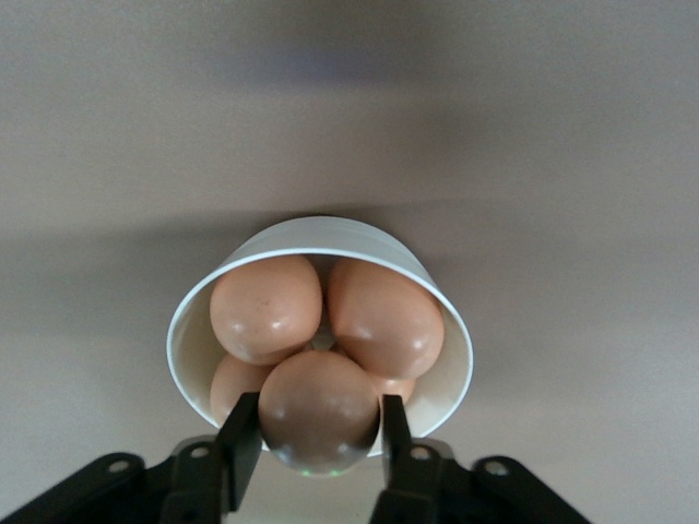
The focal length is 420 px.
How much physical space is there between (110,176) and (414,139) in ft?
0.396

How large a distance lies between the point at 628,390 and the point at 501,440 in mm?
80

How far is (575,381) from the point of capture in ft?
0.778

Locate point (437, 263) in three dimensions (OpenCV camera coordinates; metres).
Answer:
(0.038, 0.000, 0.190)

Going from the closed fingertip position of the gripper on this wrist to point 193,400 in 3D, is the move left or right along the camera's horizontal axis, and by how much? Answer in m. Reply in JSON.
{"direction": "left", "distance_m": 0.056}

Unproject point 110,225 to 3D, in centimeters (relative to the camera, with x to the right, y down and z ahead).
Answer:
(-10.4, -1.6, 18.0)

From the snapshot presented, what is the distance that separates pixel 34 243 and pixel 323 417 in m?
0.154

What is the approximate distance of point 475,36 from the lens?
14.0cm

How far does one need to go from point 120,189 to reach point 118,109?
0.033 m

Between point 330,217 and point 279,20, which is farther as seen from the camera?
point 330,217

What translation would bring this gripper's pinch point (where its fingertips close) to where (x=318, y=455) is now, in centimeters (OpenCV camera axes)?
(0.0, 0.1, -3.2)

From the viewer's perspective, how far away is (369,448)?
0.141 meters

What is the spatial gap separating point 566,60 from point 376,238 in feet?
0.295

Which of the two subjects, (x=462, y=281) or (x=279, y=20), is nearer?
(x=279, y=20)

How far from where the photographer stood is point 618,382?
0.780 feet

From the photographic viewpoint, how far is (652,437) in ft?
0.880

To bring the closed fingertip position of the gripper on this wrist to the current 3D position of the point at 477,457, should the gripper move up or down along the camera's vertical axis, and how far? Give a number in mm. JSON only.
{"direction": "down", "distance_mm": 71}

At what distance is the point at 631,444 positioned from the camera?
0.896 ft

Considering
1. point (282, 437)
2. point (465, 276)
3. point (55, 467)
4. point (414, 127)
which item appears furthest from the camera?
point (55, 467)

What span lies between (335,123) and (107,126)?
0.085 metres

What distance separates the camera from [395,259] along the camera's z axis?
149 millimetres

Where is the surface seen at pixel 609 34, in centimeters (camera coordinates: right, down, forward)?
(8.6, -7.6, 13.9)

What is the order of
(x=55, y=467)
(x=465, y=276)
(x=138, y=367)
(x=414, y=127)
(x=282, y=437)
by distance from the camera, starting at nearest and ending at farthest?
(x=282, y=437), (x=414, y=127), (x=465, y=276), (x=138, y=367), (x=55, y=467)

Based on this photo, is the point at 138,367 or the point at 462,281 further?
the point at 138,367

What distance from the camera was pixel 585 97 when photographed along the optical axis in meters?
0.151

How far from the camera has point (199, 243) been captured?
0.185 metres

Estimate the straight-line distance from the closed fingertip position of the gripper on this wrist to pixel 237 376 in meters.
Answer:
0.039
